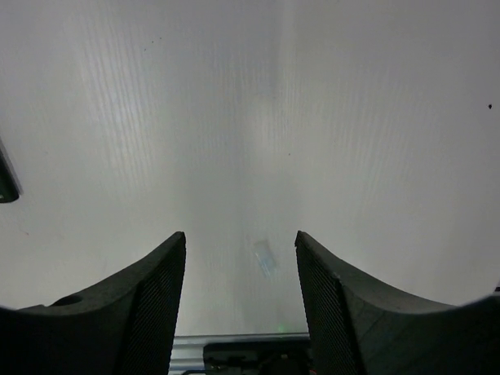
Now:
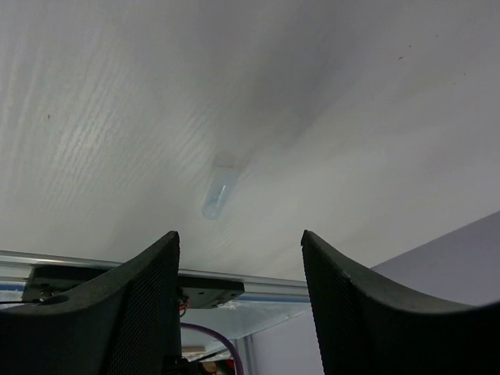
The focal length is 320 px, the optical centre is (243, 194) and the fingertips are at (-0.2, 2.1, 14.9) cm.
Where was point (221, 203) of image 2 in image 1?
[268, 264]
